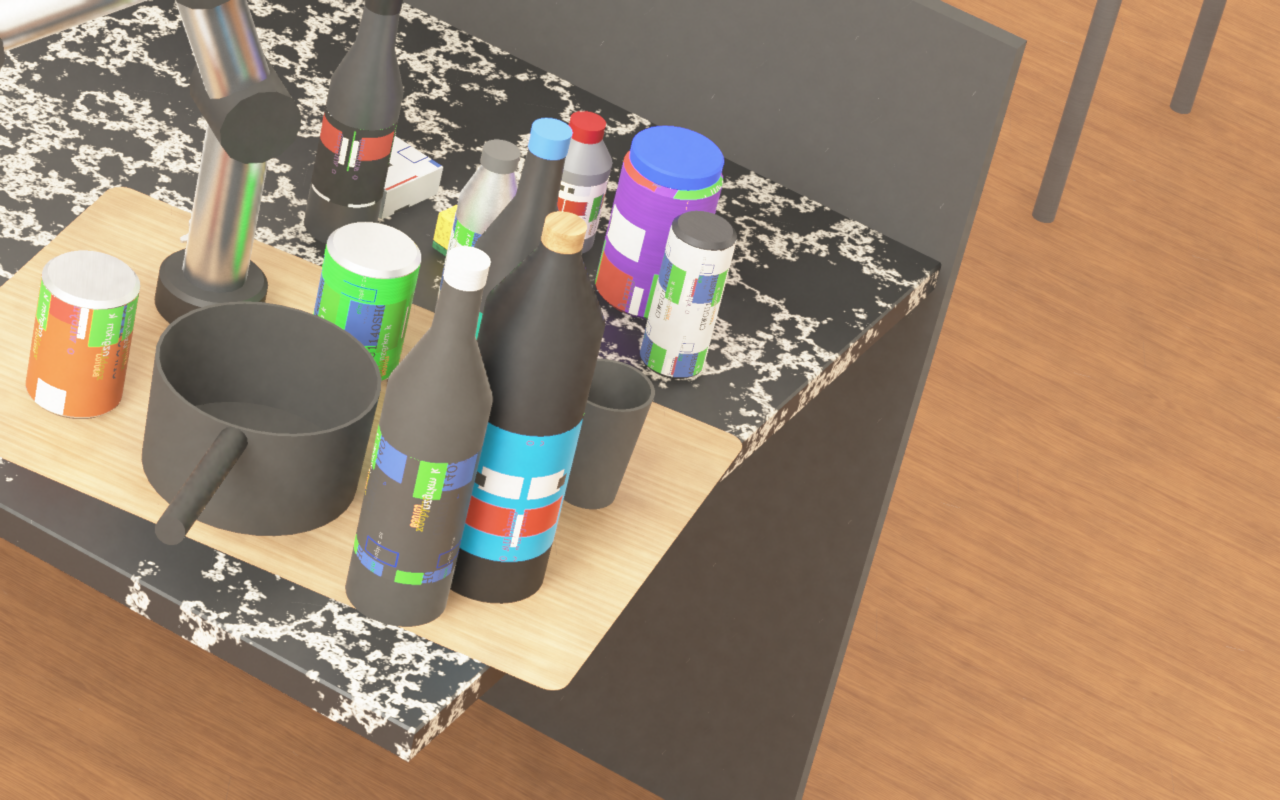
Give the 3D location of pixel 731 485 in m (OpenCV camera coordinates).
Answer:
(0.083, 0.078, 3.890)

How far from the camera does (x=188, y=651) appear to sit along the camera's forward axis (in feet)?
13.54

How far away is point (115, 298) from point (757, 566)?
916 mm

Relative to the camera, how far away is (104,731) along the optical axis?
13.149ft

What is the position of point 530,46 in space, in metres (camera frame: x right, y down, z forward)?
(-0.097, -0.315, 3.795)

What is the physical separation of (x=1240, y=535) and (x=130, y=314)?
5.910 ft

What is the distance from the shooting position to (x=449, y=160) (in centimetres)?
364.4

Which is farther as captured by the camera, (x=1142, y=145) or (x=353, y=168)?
(x=1142, y=145)

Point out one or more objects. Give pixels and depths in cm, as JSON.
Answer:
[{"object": "bottle", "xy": [425, 460], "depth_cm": 302.5}, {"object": "pot", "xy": [263, 392], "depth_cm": 328.6}]

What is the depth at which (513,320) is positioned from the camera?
119.16 inches

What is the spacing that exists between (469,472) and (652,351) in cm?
41.5

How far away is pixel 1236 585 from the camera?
4.58 meters

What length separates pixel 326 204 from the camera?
3.48 meters

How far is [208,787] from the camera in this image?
397.3 centimetres

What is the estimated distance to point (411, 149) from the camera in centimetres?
359.1

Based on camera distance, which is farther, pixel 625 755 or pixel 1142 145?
pixel 1142 145

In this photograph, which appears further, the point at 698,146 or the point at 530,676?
the point at 698,146

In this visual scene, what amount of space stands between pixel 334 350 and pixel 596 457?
215 millimetres
